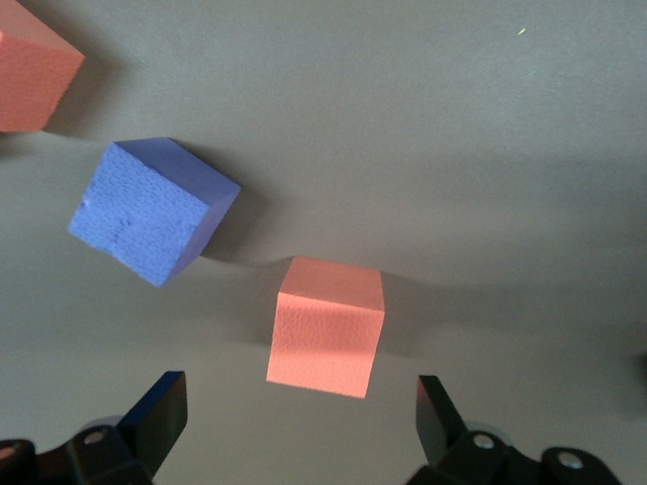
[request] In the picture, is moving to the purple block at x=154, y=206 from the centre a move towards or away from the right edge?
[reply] Away from.
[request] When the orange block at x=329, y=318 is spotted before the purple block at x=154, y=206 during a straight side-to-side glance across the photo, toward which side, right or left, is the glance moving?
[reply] Left.
